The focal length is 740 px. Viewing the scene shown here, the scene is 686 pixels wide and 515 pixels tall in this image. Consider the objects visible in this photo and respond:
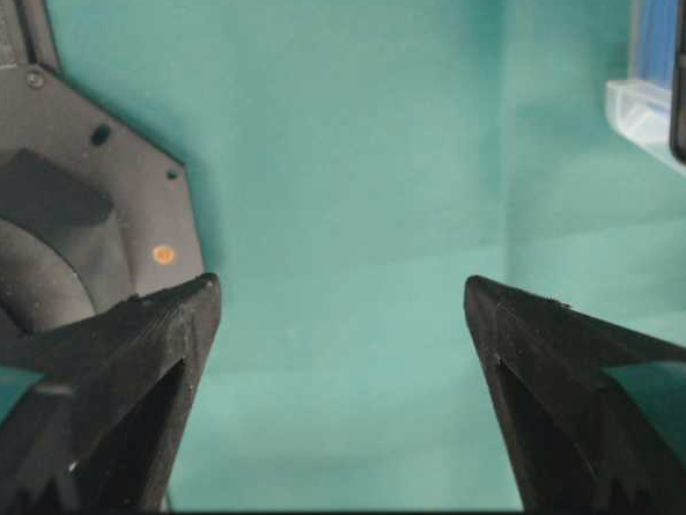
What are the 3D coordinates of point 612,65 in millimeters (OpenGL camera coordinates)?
(153, 109, -419)

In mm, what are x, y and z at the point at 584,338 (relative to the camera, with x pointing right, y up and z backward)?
(37, -13, -114)

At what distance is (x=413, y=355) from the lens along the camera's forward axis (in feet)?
1.589

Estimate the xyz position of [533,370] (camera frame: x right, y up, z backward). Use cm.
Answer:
(3.2, -1.9, -12.2)

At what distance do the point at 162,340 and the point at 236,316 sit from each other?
1.095 feet

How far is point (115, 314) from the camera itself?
0.426 feet

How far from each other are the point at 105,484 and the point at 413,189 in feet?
1.087

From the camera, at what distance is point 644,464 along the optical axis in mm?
89

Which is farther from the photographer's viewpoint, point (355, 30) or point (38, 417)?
point (355, 30)

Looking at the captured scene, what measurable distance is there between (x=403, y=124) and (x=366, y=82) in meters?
0.032

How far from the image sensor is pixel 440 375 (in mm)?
493

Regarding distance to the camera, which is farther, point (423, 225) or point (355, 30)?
point (423, 225)

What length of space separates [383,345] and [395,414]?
0.056 meters

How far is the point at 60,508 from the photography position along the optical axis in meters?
0.093

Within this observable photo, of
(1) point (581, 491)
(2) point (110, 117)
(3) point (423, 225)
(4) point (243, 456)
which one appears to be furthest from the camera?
(4) point (243, 456)

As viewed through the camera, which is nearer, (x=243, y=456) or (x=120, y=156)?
(x=120, y=156)

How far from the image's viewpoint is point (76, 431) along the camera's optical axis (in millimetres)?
96

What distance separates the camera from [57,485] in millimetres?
92

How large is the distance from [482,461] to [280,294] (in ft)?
0.651

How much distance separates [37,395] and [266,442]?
0.422 metres

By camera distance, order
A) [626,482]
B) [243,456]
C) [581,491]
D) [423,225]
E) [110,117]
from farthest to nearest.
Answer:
1. [243,456]
2. [423,225]
3. [110,117]
4. [581,491]
5. [626,482]

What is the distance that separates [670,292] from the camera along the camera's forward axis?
0.485 meters

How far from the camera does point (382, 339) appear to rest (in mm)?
477
